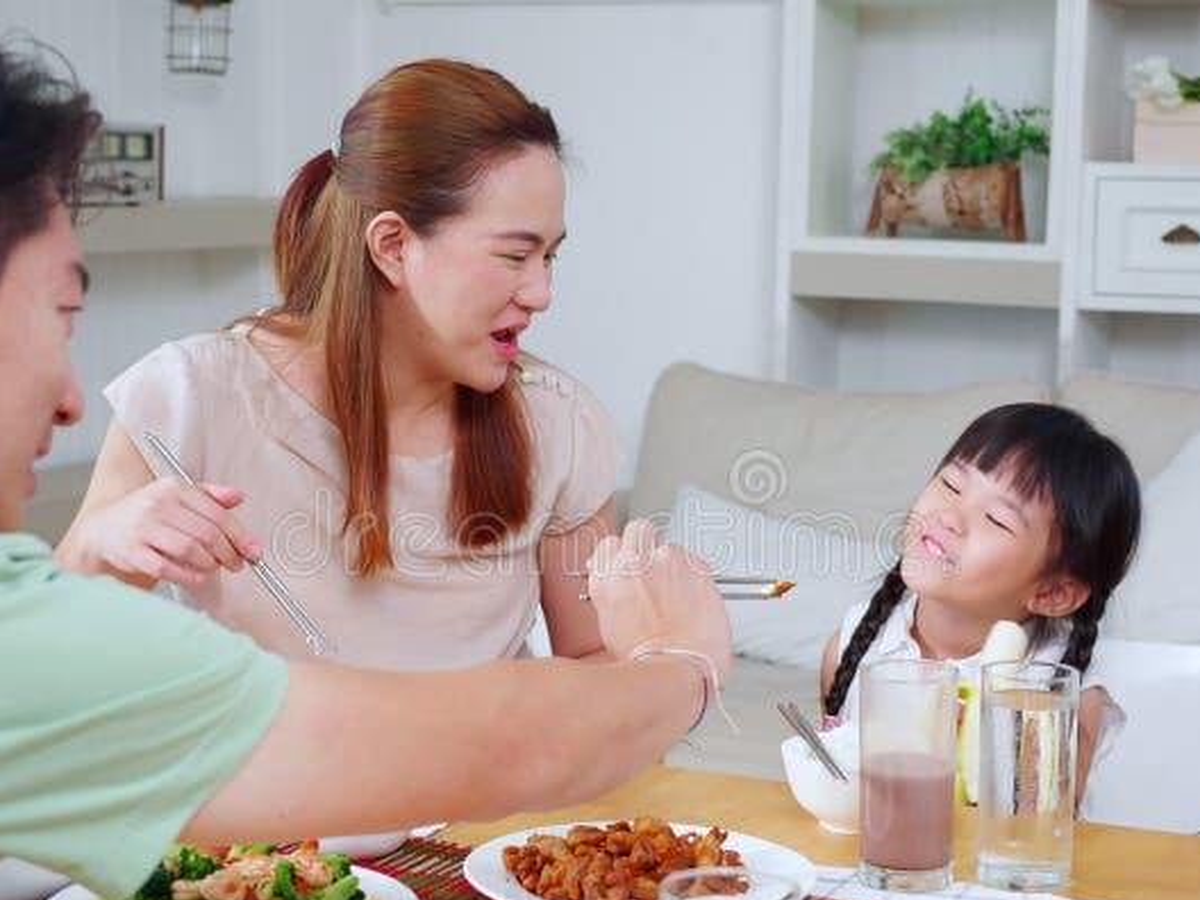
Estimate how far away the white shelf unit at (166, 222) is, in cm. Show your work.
Endpoints: (79, 230), (273, 221)
True span ≈ 37.2 cm
Span in pixels = √((273 − 79)² + (230 − 221)²) = 194 px
Focal length ≈ 2080 px
Depth = focal length × true span ÷ span in pixels = 2080 × 37.2 ÷ 194 = 398.8 cm
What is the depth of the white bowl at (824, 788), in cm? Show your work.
Endpoints: (846, 727), (846, 835)
True span ≈ 8.9 cm
Span in pixels = 835 − 727 = 108 px
Depth = focal length × true span ÷ span in pixels = 2080 × 8.9 ÷ 108 = 171.4 cm
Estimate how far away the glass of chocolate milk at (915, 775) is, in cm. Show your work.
Endpoints: (909, 658), (906, 892)
True span ≈ 17.3 cm
Span in pixels = √((909 − 906)² + (892 − 658)²) = 234 px
Depth = focal length × true span ÷ span in pixels = 2080 × 17.3 ÷ 234 = 153.8 cm
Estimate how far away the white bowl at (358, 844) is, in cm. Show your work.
Endpoints: (317, 843), (410, 837)
True span ≈ 7.0 cm
Span in pixels = √((410 − 317)² + (843 − 837)²) = 93 px
Depth = focal length × true span ÷ span in pixels = 2080 × 7.0 ÷ 93 = 156.6 cm
